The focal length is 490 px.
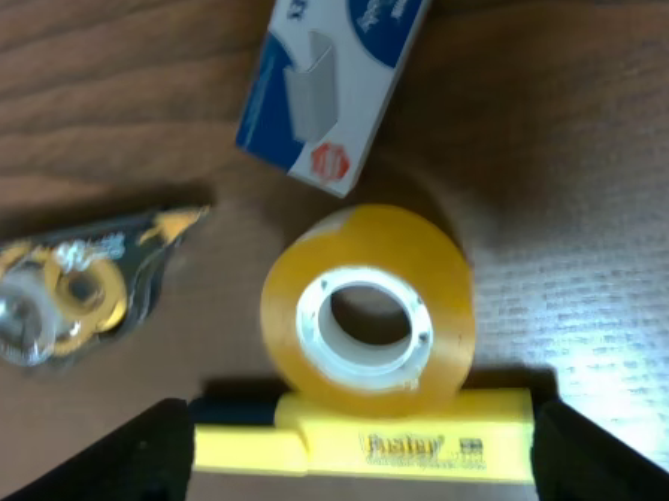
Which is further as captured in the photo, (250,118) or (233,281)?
(233,281)

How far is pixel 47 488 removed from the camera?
0.203 ft

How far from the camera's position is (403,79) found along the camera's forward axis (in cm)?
11.6

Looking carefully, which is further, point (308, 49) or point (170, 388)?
point (170, 388)

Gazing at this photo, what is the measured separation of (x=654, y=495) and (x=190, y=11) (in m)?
0.137

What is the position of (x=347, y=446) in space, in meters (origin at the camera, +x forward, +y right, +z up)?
(0.142, 0.004, -0.058)

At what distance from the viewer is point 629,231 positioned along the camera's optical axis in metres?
0.113

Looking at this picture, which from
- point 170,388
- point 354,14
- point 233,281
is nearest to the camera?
point 354,14

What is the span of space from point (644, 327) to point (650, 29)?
0.071 m

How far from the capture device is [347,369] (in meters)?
0.128

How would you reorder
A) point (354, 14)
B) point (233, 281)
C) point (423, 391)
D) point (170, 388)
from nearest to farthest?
point (354, 14)
point (423, 391)
point (233, 281)
point (170, 388)

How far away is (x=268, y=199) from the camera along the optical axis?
0.450 ft

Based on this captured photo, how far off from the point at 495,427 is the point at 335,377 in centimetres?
4.4

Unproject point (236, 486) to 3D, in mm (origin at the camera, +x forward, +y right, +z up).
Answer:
(181, -36, -88)

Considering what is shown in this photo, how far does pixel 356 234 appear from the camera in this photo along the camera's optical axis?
4.53 inches

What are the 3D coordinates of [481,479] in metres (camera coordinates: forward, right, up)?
(0.133, 0.041, -0.064)

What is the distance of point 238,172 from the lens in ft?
0.449

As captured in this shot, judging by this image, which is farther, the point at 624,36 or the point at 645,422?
the point at 645,422

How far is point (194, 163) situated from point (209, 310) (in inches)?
1.85

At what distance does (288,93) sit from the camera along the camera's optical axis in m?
0.109

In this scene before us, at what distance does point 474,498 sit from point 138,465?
0.384 feet

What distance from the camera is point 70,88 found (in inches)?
5.64

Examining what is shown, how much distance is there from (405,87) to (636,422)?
0.361 feet
